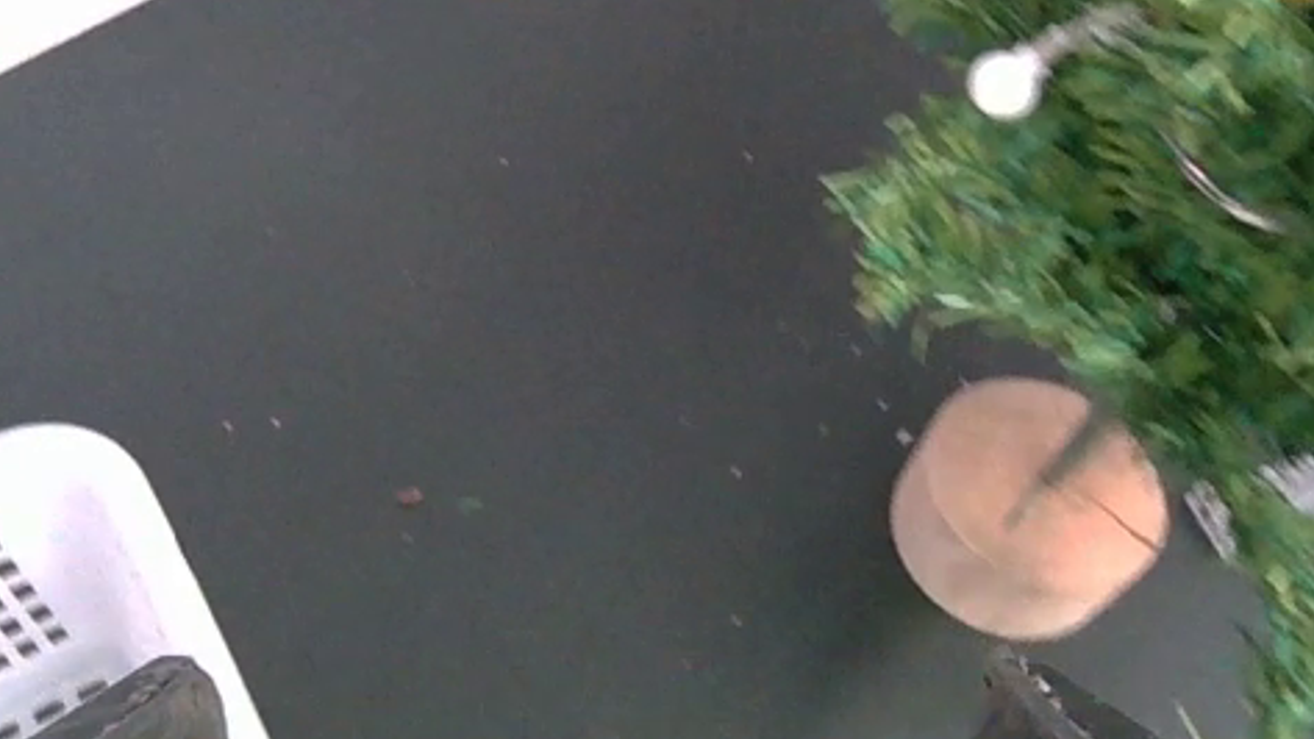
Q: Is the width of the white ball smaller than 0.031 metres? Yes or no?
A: yes
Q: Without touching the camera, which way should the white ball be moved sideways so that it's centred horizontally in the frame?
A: left
